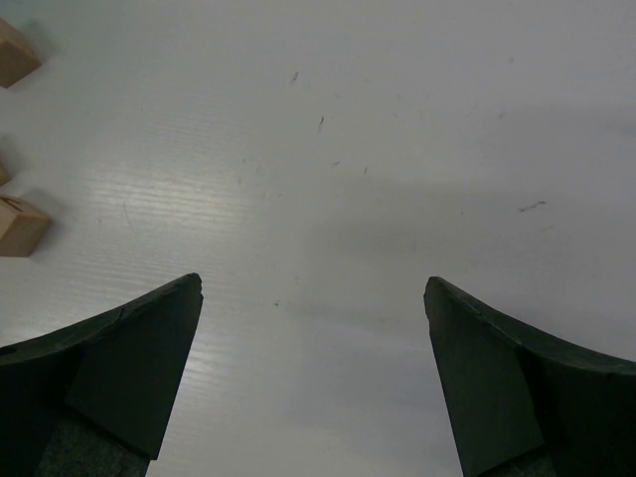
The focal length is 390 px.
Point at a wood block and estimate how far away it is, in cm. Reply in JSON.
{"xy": [25, 224], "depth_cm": 23.3}
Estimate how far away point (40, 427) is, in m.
0.07
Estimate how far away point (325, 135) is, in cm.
25.7
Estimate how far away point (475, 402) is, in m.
0.10
